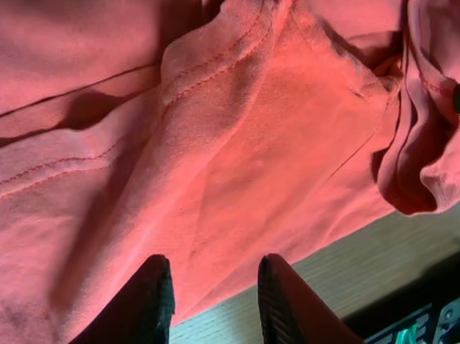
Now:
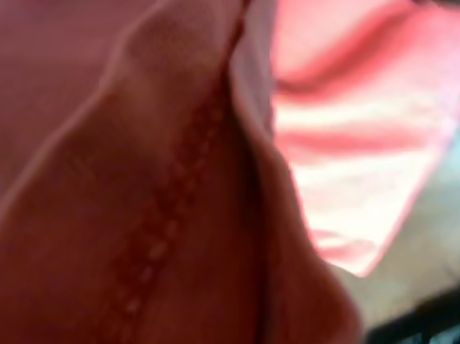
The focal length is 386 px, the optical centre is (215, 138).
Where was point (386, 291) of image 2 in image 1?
[390, 262]
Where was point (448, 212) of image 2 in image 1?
hidden
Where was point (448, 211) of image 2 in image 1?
hidden
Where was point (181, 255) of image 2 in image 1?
moved
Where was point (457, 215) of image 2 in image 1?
out of view
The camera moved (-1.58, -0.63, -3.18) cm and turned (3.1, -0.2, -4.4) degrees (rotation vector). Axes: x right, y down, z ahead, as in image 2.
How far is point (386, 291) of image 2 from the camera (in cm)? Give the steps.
Same point in image 1: (390, 262)
Lens distortion: small
Without the rotation = (390, 262) rotated by (-3.1, 0.2, 4.4) degrees = (384, 299)
Disparity in y = 299 - 291 = 8 px, too small to triangulate
Estimated depth ≈ 34.1 cm
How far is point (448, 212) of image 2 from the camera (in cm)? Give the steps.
Same point in image 1: hidden, so can't triangulate
Estimated depth ≈ 32.5 cm
